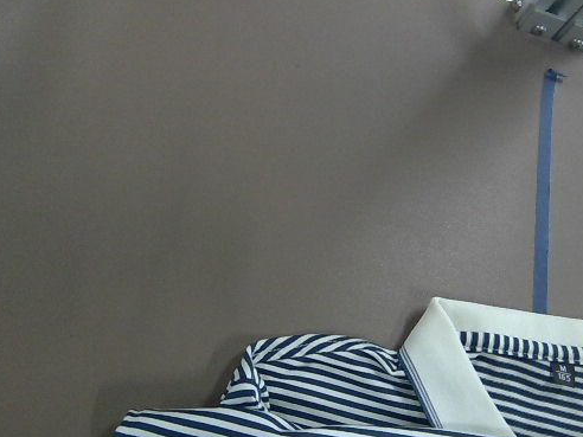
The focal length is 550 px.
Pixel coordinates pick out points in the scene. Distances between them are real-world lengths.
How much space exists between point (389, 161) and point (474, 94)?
0.095 metres

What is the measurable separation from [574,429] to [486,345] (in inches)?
2.72

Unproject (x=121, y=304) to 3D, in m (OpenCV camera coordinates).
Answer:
(-0.091, 0.047, 0.297)

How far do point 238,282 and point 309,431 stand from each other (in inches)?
3.56

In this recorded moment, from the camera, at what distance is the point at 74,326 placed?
11.35 inches

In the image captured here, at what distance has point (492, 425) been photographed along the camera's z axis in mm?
306

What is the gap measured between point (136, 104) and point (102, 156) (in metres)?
0.042

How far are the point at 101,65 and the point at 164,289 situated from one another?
0.496 feet

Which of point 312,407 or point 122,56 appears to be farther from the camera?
point 122,56

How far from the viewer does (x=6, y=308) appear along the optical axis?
0.935 feet

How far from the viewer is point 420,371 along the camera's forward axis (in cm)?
30.7

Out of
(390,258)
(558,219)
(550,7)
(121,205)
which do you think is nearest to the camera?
(121,205)

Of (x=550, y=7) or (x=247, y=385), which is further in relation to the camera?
(x=550, y=7)

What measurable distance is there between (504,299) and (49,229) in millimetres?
274

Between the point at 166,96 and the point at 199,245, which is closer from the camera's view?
the point at 199,245

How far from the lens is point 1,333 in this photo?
280 mm

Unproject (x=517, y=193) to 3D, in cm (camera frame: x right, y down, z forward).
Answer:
(15.5, -1.7, 37.8)

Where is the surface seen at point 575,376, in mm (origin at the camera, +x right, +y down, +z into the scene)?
(171, 95, 329)

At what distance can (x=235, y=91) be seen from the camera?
14.25 inches

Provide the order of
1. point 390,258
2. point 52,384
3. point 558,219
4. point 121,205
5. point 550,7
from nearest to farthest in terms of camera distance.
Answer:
1. point 52,384
2. point 121,205
3. point 390,258
4. point 558,219
5. point 550,7

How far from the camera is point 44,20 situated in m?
0.353

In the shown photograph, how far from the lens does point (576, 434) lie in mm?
316

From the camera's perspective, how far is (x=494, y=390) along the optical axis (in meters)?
0.319
